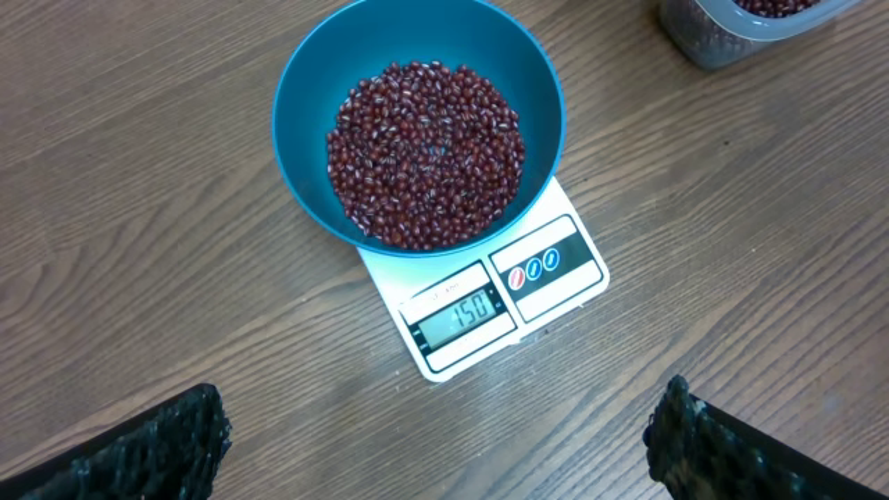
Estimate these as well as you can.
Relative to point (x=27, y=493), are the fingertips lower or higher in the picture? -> Higher.
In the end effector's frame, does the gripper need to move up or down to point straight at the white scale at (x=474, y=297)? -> down
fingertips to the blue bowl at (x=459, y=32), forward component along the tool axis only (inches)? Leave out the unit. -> 10.3
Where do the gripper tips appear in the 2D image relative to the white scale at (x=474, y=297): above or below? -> Below.
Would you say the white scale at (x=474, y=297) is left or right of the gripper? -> right
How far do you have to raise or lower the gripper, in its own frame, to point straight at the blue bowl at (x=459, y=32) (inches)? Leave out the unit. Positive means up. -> 2.8
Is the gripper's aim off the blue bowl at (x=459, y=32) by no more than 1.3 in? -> Nope.
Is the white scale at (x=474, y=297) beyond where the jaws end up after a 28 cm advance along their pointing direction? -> Nope.
